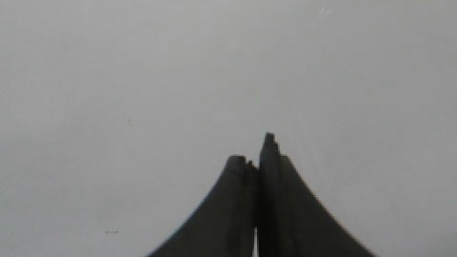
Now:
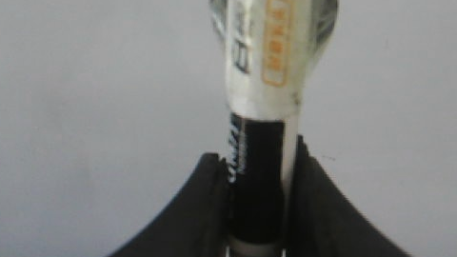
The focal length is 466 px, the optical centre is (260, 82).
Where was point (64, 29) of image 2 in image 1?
out of view
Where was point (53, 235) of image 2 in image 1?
out of view
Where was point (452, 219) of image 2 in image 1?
hidden
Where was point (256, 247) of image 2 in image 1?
moved
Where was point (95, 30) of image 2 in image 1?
out of view
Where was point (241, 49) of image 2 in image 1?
out of view
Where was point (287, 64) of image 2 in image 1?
out of view
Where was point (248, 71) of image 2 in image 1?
out of view
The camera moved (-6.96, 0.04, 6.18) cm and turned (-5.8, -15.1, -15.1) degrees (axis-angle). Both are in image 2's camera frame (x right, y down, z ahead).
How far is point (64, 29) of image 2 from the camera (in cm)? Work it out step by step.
Match in image 1: out of view, so can't triangulate
Estimated depth ~ 24.6 cm
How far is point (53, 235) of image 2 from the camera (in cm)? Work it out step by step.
Match in image 1: out of view, so can't triangulate
Estimated depth ~ 28.1 cm
